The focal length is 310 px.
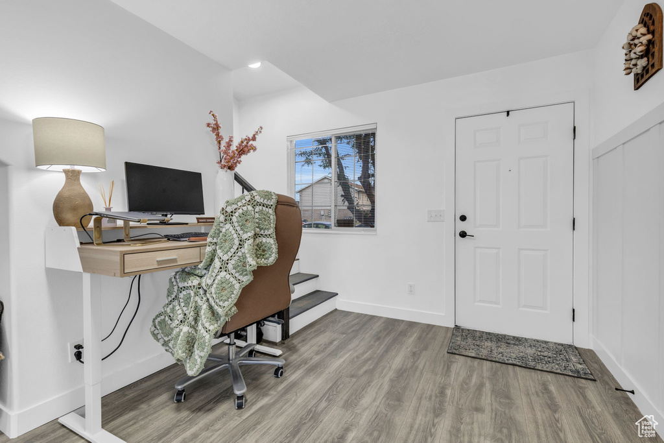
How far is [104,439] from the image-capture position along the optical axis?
136 centimetres

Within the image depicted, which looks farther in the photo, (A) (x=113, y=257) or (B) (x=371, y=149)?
(B) (x=371, y=149)

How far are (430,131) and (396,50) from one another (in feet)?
2.75

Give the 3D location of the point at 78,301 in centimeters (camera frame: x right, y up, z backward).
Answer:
(-138, -43, -168)

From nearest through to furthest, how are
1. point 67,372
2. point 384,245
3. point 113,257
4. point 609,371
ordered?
point 113,257, point 67,372, point 609,371, point 384,245

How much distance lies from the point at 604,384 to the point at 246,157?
12.5ft

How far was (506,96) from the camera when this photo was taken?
8.62 feet

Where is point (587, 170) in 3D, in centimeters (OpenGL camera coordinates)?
(196, 39, -238)

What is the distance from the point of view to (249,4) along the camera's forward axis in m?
1.86

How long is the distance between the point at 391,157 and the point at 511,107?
108cm

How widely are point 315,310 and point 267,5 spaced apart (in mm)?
2441

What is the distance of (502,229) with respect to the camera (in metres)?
2.65

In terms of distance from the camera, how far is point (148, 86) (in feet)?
6.63

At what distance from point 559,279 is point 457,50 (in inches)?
77.7

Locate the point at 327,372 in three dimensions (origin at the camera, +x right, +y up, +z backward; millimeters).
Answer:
(-32, -982, -2012)

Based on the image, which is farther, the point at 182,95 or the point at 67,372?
the point at 182,95

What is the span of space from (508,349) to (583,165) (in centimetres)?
153

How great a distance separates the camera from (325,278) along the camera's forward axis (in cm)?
348

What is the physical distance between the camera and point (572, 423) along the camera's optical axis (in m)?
1.51

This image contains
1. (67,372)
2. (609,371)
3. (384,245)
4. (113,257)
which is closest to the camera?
(113,257)

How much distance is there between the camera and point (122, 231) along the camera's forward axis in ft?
6.12

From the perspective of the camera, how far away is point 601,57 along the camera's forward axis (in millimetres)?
2207

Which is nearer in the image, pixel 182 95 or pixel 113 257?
pixel 113 257
